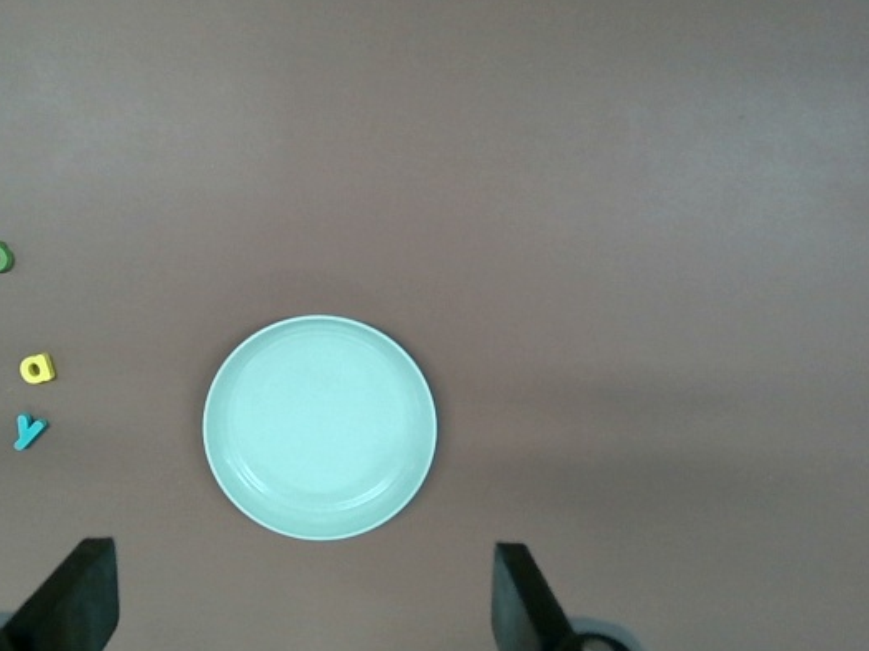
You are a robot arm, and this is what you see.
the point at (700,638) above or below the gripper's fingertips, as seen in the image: below
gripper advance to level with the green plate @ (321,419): 15.5 inches
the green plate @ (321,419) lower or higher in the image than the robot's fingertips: higher
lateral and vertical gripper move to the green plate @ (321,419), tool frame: left 0.5 inches, down 2.8 inches
